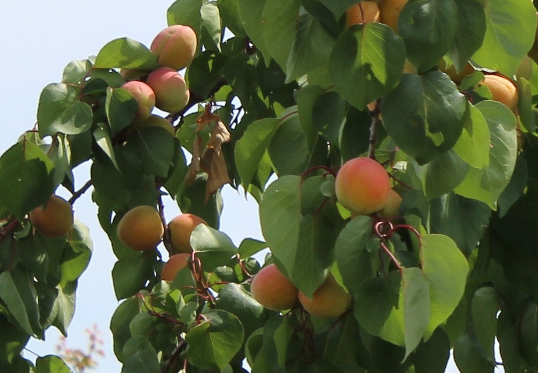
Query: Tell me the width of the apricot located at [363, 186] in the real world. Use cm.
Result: 4.3 centimeters
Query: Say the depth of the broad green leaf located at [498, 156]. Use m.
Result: 1.098 meters
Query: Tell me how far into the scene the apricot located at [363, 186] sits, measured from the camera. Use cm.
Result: 102.4 centimeters
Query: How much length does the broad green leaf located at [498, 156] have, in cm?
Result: 7.7 centimeters
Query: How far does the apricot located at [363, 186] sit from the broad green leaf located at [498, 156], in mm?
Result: 136 millimeters
